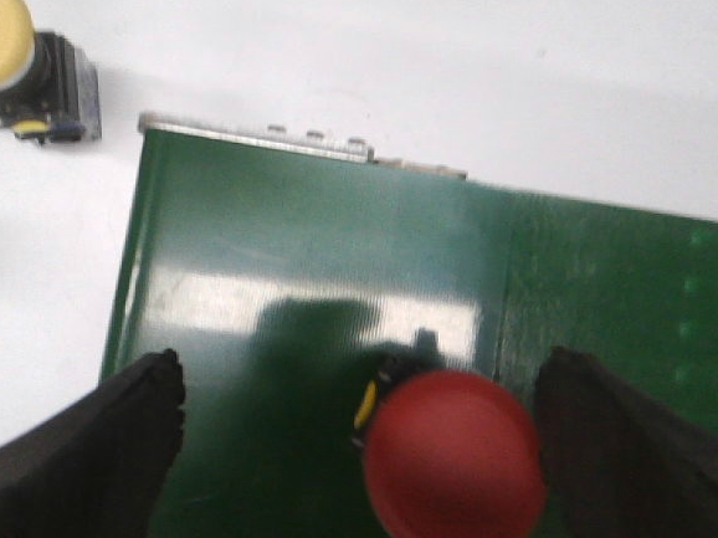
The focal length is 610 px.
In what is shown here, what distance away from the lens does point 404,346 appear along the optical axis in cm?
20.3

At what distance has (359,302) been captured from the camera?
7.99 inches

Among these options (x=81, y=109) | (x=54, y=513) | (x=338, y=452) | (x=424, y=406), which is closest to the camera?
(x=54, y=513)

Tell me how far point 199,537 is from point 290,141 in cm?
13.0

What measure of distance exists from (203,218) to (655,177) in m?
0.206

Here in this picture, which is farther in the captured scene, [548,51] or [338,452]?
[548,51]

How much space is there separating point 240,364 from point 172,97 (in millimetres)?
138

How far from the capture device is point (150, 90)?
272 mm

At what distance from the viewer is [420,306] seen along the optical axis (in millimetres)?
204

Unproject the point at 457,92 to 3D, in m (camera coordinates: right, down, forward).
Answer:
(0.046, -0.081, 0.279)

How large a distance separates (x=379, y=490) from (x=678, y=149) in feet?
0.730

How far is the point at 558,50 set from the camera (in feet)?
0.931

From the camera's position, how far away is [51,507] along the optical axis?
0.258 ft

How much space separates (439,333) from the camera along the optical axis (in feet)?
0.668

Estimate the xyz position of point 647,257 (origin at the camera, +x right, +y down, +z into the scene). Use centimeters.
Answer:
(9.8, -0.4, 20.7)

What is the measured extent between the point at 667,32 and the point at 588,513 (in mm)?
261

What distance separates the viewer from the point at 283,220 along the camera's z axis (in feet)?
0.666

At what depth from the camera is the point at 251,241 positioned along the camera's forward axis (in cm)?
20.2

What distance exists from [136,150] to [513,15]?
0.604 ft

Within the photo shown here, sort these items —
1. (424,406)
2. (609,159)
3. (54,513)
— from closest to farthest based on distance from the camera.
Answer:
(54,513), (424,406), (609,159)

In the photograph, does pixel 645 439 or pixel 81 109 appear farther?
pixel 81 109

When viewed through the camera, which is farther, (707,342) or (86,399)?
(707,342)

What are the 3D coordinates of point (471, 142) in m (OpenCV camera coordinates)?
(0.052, -0.058, 0.278)
